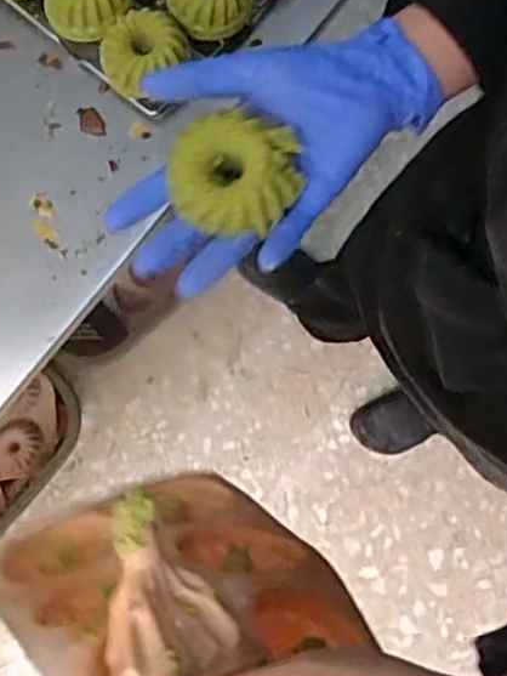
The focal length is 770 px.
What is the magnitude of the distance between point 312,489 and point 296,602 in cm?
89.3

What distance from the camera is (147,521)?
13.30 inches

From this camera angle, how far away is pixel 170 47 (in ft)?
1.795

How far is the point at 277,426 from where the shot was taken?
4.229 feet

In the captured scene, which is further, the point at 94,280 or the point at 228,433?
the point at 228,433

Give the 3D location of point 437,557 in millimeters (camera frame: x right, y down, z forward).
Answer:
(298, 350, 1293)

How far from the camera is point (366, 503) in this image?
50.70 inches

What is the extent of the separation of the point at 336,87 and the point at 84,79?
0.288m

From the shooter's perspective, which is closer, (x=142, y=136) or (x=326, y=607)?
(x=326, y=607)

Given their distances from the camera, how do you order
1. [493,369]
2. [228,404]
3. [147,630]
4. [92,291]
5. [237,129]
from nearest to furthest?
[147,630], [237,129], [493,369], [92,291], [228,404]

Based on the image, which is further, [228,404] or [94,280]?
[228,404]

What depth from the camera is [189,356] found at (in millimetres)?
1316

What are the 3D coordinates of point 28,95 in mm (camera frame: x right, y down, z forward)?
(-180, -195, 601)

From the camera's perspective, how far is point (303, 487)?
4.231 feet

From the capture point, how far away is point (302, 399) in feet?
4.238

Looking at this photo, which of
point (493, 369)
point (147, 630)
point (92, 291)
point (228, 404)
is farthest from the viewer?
point (228, 404)

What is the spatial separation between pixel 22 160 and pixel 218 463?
80.1 centimetres

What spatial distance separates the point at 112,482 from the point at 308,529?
0.331 metres

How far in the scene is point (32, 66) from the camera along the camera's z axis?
60.3 cm

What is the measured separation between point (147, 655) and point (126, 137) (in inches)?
16.12

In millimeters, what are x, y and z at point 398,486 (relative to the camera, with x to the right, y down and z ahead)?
(237, 237, 1291)

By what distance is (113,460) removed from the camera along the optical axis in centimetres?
131.1

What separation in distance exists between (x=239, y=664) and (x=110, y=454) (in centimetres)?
100.7
